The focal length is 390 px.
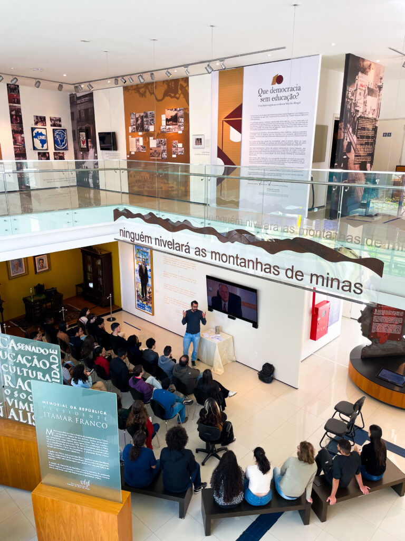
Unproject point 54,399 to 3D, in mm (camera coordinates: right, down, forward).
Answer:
(-1301, 1125, 3381)

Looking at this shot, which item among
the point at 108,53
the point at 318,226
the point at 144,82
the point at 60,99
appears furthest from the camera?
the point at 60,99

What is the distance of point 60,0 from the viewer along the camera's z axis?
4.50 meters

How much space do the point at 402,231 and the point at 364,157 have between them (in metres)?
4.56

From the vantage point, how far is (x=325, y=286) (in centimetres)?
455

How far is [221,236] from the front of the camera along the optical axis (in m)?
5.77

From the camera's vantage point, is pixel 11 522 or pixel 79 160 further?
pixel 79 160

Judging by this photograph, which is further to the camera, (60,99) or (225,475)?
(60,99)

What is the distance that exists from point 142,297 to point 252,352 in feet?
11.9

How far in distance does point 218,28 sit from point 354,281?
4078 millimetres

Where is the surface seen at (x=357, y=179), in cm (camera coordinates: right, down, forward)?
(182, -106, 452)

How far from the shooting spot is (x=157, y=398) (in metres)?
5.58

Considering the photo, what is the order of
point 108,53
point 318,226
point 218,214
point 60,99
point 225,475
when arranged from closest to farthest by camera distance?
point 225,475 → point 318,226 → point 218,214 → point 108,53 → point 60,99

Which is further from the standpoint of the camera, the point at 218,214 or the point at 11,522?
the point at 218,214

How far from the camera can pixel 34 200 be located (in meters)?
6.80

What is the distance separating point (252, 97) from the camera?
7.93 m

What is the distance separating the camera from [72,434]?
340 centimetres

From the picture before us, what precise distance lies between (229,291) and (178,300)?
174 centimetres

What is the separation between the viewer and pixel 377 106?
321 inches

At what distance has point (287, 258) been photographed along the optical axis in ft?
16.3

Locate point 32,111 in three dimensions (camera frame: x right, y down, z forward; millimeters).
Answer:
(-4923, -4601, 11203)

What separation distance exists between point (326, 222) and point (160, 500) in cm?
403

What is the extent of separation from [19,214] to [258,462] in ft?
17.5
